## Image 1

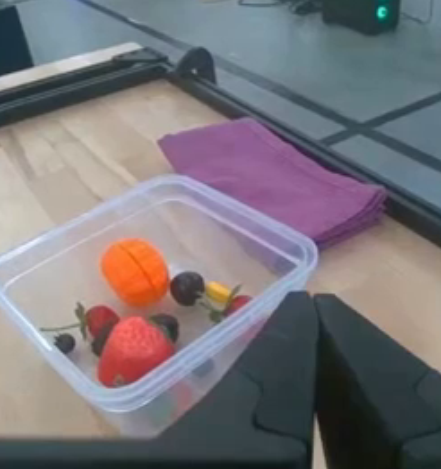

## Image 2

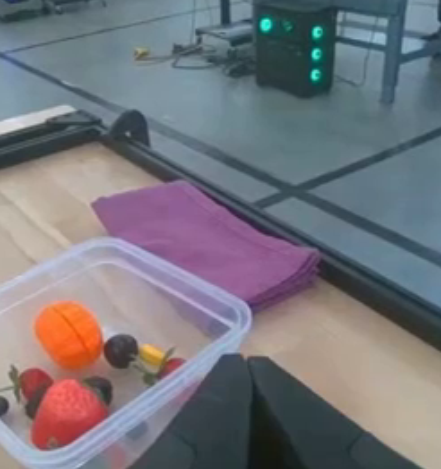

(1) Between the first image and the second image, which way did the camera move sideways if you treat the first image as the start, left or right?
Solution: right
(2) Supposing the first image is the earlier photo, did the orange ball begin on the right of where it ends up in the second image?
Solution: yes
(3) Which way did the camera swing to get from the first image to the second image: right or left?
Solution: right
